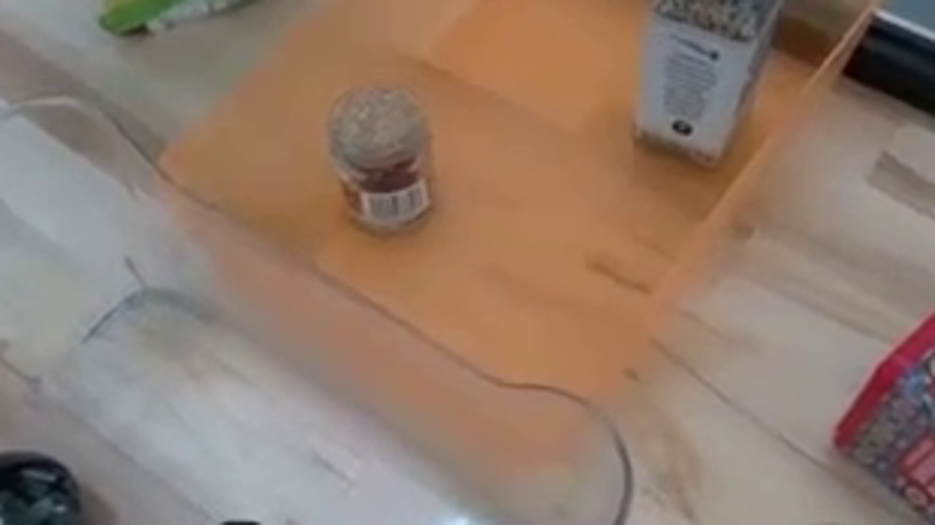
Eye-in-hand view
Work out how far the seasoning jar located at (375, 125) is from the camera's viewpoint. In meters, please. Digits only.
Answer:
0.387
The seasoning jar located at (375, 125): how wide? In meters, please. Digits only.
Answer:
0.039
